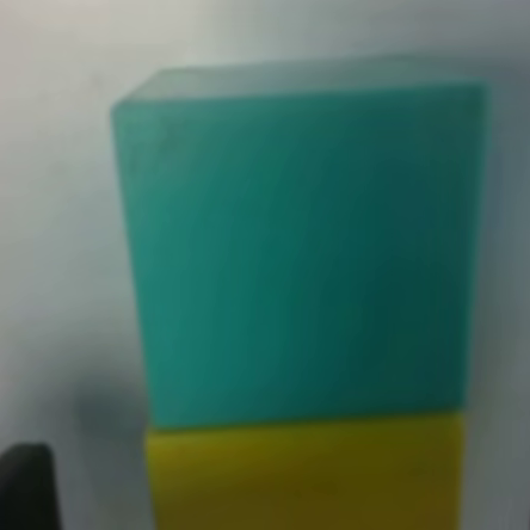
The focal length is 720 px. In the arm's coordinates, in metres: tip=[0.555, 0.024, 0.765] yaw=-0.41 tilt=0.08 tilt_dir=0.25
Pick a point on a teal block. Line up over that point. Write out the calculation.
Teal block: pixel (299, 239)
Going straight down, the gripper lands at: (287, 475)
Error right in the image ~ 0.000 m
Error up in the image ~ 0.046 m
Image right, in the arm's axes = (cos(yaw), sin(yaw)) = (cos(-0.41), sin(-0.41)) = (0.917, -0.399)
Image up, in the arm's axes = (-sin(yaw), cos(yaw)) = (0.399, 0.917)
Move = error right * image right + error up * image up = 0.000 * (0.917, -0.399) + 0.046 * (0.399, 0.917) = (0.018, 0.042) m
Target = tip + move = (0.555, 0.024) + (0.018, 0.042) = (0.573, 0.066) m
Length of the move = sqrt(0.018**2 + 0.042**2) = 0.046 m
Lined up before moving (within 0.02 m)? 0.046 >= 0.02, so no
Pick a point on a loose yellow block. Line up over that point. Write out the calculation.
Loose yellow block: pixel (304, 494)
Going straight down, the gripper lands at: (287, 475)
Error right in the image ~ 0.000 m
Error up in the image ~ 0.009 m, ignoring height (the point only appears below the landing spot because of the viewpoint)
Image right, in the arm's axes = (cos(yaw), sin(yaw)) = (cos(-0.41), sin(-0.41)) = (0.917, -0.399)
Image up, in the arm's axes = (-sin(yaw), cos(yaw)) = (0.399, 0.917)
Move = error right * image right + error up * image up = 0.000 * (0.917, -0.399) + 0.009 * (0.399, 0.917) = (0.004, 0.008) m
Target = tip + move = (0.555, 0.024) + (0.004, 0.008) = (0.559, 0.032) m
Length of the move = sqrt(0.004**2 + 0.008**2) = 0.009 m
Lined up before moving (within 0.02 m)? 0.009 < 0.02, so yes
